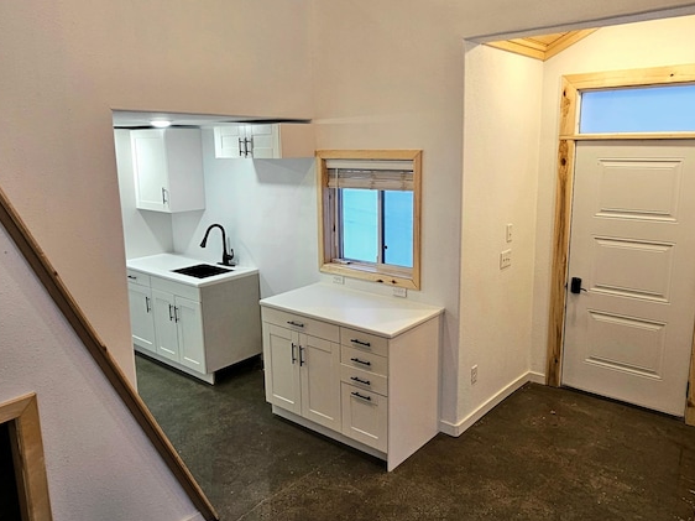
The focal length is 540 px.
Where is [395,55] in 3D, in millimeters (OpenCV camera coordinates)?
(310, -1333, 3460)

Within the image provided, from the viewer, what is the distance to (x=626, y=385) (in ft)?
13.1

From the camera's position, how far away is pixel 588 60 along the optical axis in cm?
375

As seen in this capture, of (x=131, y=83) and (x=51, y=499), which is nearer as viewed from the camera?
(x=51, y=499)

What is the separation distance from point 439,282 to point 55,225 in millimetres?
2236

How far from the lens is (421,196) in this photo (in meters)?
3.52

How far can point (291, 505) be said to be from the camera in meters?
3.01

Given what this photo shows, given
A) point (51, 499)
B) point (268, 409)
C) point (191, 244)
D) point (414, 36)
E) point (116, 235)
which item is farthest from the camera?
point (191, 244)

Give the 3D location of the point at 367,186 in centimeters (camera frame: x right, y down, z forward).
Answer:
(15, -53, 383)

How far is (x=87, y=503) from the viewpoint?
7.92ft

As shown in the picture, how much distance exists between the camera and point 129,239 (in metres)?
5.31

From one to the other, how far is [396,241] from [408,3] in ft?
5.16

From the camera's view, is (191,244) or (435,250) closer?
(435,250)

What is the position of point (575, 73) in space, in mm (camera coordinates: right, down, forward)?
(1644, -1345, 3814)

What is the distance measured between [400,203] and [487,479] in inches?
73.0

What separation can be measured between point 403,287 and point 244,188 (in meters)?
1.83

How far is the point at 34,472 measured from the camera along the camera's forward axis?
2213 mm

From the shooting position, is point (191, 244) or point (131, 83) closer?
point (131, 83)

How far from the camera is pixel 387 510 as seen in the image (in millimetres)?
2953

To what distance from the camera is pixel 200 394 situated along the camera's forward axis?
438 cm

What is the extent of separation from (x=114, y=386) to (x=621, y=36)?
376cm

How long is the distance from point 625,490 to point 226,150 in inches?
139

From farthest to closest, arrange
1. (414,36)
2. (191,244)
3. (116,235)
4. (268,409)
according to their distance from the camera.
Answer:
(191,244) > (268,409) > (414,36) > (116,235)
